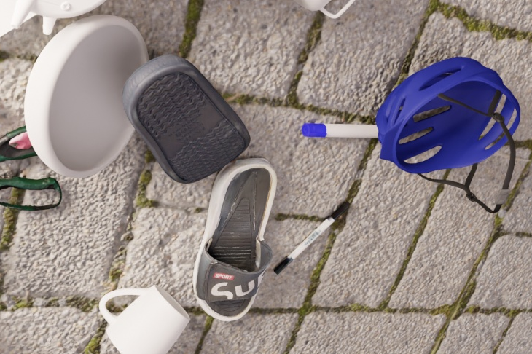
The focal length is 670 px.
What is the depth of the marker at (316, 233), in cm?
99.5
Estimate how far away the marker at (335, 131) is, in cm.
92.9
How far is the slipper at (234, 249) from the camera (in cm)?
92.0
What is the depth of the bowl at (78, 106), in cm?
71.6
